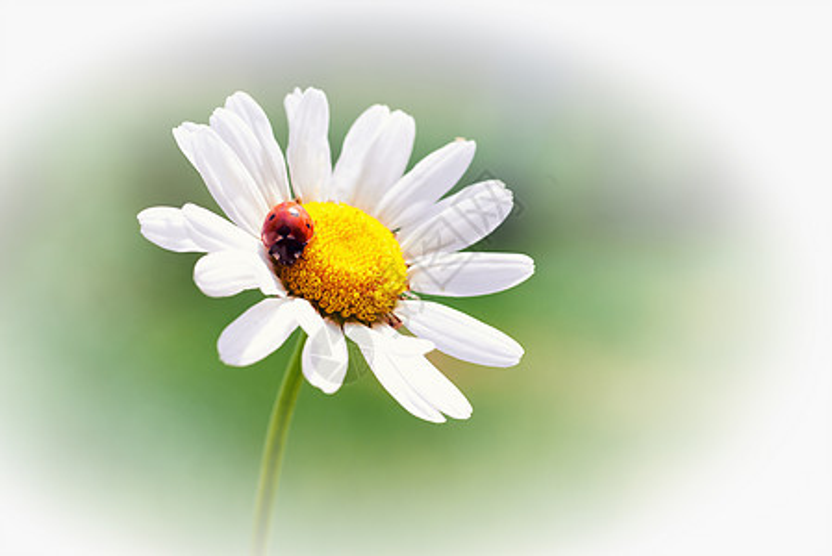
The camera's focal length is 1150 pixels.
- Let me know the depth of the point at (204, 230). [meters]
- 0.108 meters
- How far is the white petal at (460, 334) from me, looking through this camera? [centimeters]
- 12.2 centimeters
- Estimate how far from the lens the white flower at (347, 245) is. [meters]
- 0.122 meters
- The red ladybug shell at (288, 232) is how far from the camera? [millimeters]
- 114 millimeters
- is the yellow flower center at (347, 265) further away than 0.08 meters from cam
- yes
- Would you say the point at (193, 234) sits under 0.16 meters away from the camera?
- yes
